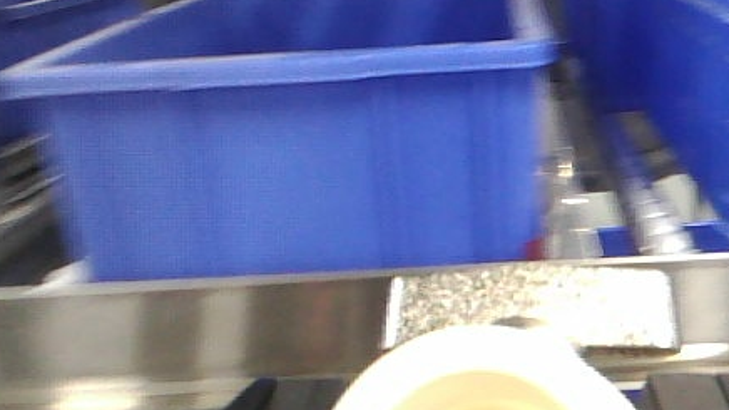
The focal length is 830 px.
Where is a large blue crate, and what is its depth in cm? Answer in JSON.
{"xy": [249, 129], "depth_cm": 53.1}
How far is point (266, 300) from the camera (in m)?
0.568
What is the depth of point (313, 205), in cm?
55.5
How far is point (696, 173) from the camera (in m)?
0.724
